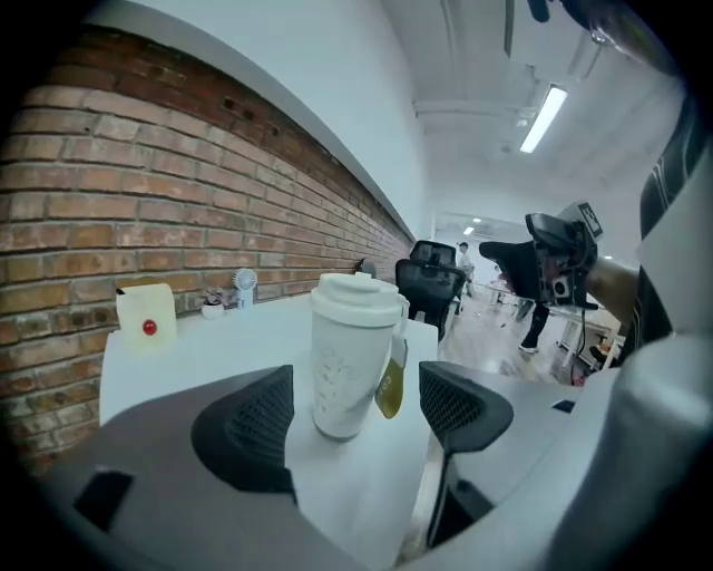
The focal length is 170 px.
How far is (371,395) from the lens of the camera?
15.1 centimetres

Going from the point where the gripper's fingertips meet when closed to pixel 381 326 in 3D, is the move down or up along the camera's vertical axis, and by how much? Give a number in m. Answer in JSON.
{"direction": "up", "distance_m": 0.020}

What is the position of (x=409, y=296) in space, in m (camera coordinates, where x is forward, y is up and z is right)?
(1.238, -0.098, 0.389)

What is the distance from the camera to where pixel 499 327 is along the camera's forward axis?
268.0 cm

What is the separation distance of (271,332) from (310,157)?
69.6 cm

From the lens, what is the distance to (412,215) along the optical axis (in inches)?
79.76

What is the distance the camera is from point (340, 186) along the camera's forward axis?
84.3 cm

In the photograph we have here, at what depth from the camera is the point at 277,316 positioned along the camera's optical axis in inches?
19.41

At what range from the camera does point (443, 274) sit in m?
1.083

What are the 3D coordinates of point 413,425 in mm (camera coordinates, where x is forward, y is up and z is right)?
(191, -203, 80)

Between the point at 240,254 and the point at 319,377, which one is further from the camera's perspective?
the point at 240,254

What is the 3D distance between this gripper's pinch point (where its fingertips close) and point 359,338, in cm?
1.9

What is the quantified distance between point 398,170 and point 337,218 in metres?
0.810

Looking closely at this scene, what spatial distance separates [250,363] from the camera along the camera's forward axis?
267 mm

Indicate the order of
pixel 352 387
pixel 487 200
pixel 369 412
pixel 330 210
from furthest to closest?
pixel 487 200, pixel 330 210, pixel 369 412, pixel 352 387

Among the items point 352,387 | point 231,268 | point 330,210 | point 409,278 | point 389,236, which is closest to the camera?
point 352,387

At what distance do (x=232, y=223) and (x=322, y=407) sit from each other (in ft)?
1.738

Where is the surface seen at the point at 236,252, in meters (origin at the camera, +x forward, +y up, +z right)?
(0.453, 0.095, -0.375)

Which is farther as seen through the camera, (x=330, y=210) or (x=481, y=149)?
(x=481, y=149)

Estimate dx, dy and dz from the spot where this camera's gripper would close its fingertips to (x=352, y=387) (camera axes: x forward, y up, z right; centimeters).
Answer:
(2.5, -3.9, -1.3)

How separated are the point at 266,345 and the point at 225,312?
8.57 inches

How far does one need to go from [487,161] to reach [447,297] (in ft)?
9.998

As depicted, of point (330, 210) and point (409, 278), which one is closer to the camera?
point (330, 210)

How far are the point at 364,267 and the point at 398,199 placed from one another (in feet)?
2.314

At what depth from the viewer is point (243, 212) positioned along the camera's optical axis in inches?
17.36

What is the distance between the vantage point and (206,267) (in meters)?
0.376

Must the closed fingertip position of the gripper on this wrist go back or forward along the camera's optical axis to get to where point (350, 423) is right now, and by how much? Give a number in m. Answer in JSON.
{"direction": "forward", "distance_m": 0.041}
